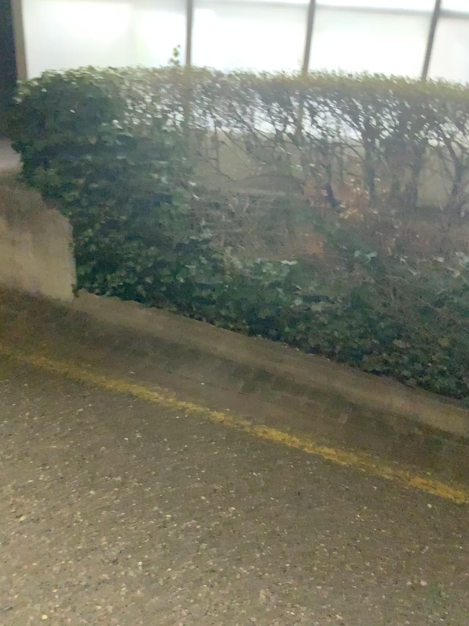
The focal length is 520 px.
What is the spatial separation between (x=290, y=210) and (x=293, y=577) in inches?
65.5

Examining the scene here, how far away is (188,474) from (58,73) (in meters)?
2.33

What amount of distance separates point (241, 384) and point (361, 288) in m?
0.80

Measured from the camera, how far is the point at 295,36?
3.21 m

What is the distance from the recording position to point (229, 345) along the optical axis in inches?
119

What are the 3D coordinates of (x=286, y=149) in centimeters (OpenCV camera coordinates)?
(25, -74, 246)

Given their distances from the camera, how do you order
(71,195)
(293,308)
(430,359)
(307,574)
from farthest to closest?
(71,195) > (293,308) > (430,359) > (307,574)

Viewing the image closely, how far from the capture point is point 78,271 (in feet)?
11.1

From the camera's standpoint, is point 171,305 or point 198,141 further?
point 171,305

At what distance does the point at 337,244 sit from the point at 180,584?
1.77 metres

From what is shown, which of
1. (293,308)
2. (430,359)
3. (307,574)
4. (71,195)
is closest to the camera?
(307,574)

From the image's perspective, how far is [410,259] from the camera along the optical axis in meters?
2.64

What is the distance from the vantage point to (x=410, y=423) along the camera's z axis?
2.56 metres

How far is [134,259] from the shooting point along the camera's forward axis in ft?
10.2

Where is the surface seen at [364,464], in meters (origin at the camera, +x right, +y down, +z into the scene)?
(0.57, 0.69, 2.25)

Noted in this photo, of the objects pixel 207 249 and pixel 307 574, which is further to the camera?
pixel 207 249

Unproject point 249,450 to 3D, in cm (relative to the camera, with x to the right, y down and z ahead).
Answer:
(7, 63, 227)

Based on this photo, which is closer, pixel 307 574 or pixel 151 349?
pixel 307 574

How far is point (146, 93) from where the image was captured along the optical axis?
264 centimetres

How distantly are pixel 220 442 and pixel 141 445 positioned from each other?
340 mm

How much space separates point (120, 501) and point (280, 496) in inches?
24.2

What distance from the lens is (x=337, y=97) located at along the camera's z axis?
2305mm

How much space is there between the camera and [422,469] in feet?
7.41
